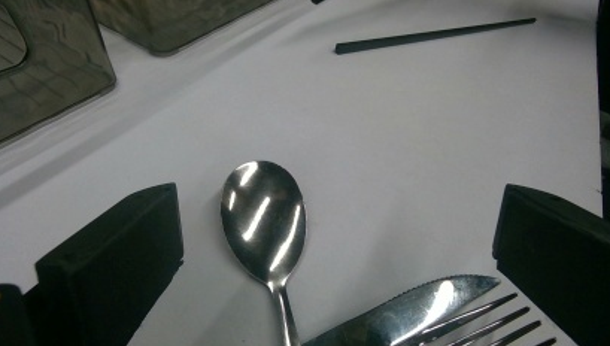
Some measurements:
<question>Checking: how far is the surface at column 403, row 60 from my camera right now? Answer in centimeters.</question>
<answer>24.6</answer>
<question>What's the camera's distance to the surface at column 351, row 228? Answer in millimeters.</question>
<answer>147</answer>
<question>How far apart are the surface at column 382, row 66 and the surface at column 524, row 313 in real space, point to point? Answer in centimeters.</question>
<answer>17.6</answer>
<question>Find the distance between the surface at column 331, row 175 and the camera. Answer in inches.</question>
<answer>6.5</answer>
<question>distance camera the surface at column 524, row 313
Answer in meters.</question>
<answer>0.132</answer>
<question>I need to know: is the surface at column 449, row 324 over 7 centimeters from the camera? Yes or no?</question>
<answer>Yes.</answer>
